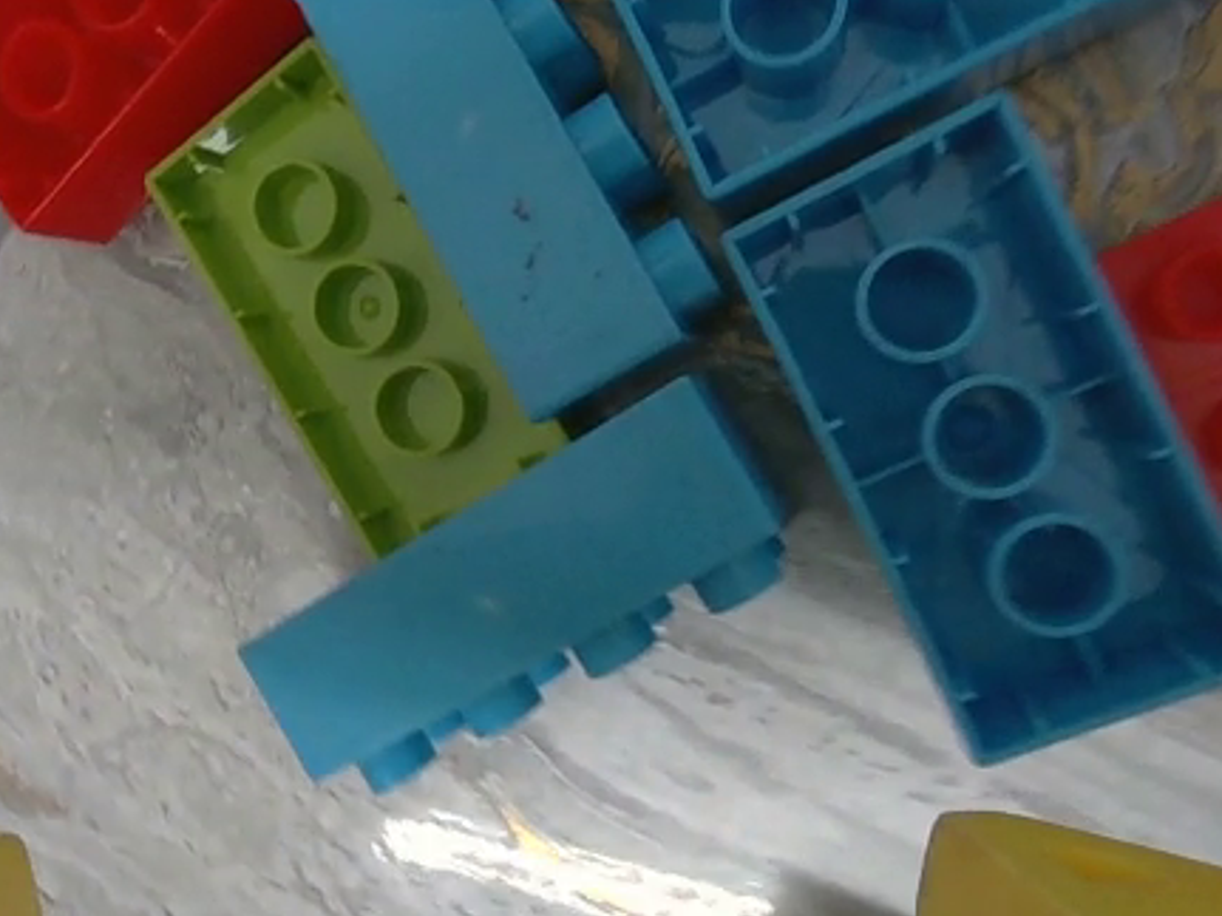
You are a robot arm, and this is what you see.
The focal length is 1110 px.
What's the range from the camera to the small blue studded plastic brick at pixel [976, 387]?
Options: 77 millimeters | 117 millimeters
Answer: 117 millimeters
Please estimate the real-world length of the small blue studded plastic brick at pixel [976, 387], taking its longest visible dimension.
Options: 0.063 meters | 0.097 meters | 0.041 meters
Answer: 0.063 meters
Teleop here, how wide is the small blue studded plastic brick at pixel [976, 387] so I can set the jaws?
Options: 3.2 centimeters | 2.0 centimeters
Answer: 3.2 centimeters
